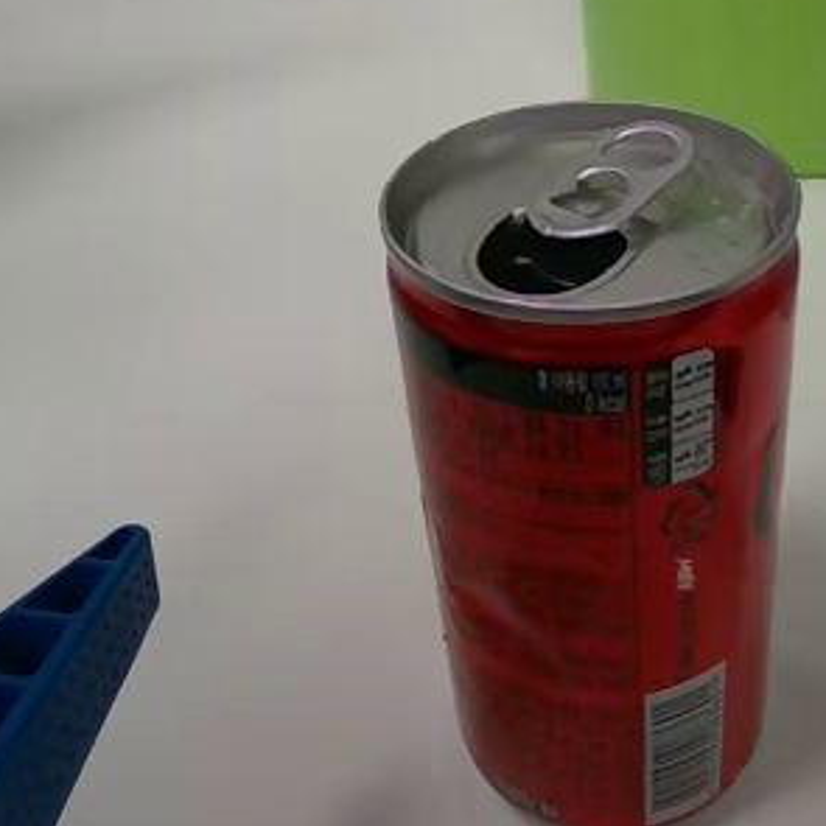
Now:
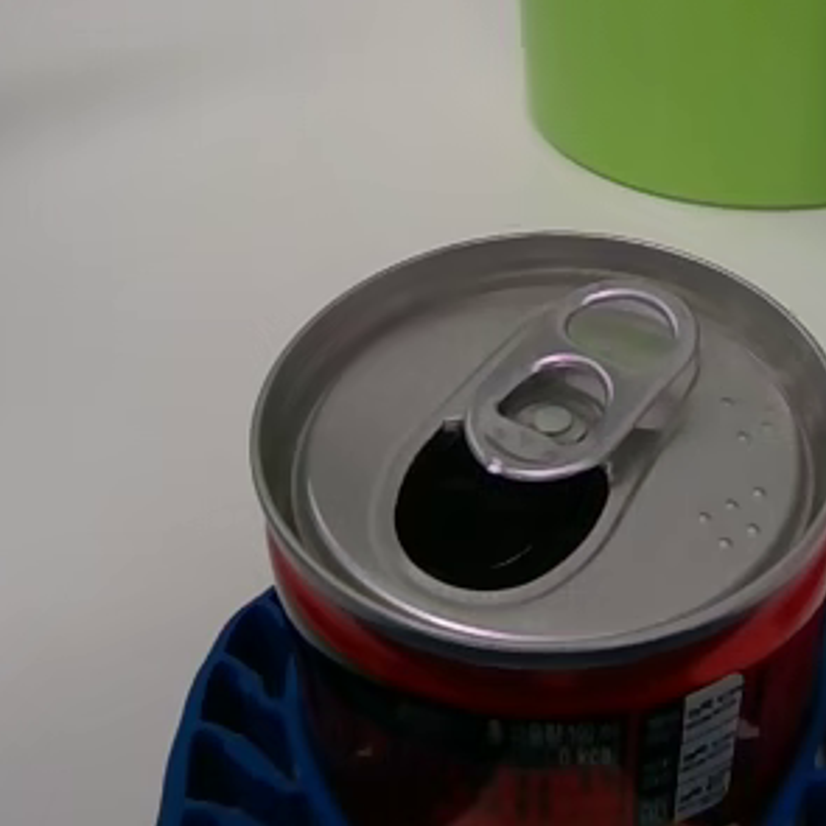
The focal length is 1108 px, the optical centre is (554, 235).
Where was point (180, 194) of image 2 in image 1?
[279, 165]
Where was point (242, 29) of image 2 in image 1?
[334, 32]
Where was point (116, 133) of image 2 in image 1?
[223, 116]
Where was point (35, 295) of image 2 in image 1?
[155, 243]
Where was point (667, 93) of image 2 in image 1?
[708, 73]
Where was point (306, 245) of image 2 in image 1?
hidden
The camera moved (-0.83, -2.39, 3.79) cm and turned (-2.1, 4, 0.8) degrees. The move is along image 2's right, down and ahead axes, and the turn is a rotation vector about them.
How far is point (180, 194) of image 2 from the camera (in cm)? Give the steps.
In image 1: (279, 165)
Lens distortion: small
With the camera's turn undone = (279, 165) rotated by (2.1, -4, -0.8) degrees = (193, 127)
Parallax in y = 127 - 194 = -67 px
Pixels from centre = 127 - 235 = -108 px
Depth = (focal length · move down - pixels from centre · move ahead) / parallax = (1108 · (-2.39) - (-108) · 3.79) / (-67) = (-2648.12 - (-409.32)) / (-67) = -2238.8 / (-67) = 33.4 cm
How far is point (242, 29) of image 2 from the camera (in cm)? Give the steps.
In image 1: (334, 32)
Lens distortion: small
With the camera's turn undone = (334, 32) rotated by (2.1, -4, -0.8) degrees = (247, -10)
Parallax in y = -10 - 29 = -39 px
Pixels from centre = -10 - 235 = -245 px
Depth = (focal length · move down - pixels from centre · move ahead) / parallax = (1108 · (-2.39) - (-245) · 3.79) / (-39) = (-2648.12 - (-928.55)) / (-39) = -1719.57 / (-39) = 44.1 cm
